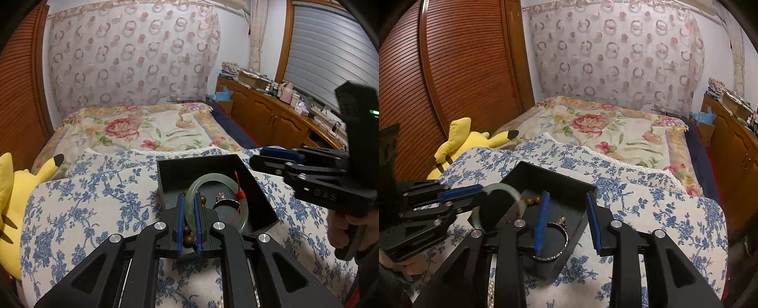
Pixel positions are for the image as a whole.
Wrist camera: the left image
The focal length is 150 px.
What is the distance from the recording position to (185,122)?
41.12 inches

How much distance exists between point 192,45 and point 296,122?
1.557 meters

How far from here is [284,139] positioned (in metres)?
1.172

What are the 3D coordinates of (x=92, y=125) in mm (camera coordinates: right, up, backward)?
(-694, 251, -857)

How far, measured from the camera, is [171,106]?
1.238 m

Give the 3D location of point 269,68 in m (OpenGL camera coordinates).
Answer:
(1.086, 1.255, -1.461)

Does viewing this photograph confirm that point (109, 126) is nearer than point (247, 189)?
No

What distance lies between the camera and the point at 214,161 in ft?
0.729

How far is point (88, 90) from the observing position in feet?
4.480

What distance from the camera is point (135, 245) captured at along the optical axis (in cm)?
6.8

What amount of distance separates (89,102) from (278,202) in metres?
2.106

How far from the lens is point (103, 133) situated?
81.7cm

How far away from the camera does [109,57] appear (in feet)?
4.029

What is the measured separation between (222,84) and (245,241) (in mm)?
2193

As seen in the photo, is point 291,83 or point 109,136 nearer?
point 109,136

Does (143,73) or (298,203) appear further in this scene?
(143,73)

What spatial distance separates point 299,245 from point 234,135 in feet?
2.895

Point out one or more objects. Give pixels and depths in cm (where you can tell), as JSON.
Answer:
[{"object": "blue-flowered cloth", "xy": [95, 202], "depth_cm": 19.0}, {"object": "floral blanket", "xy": [147, 128], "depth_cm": 92.5}, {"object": "yellow plush toy", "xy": [14, 202]}, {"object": "pale green jade bangle", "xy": [213, 177]}, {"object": "black open box", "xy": [201, 168], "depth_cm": 22.2}, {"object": "silver bracelet", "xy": [227, 202]}]
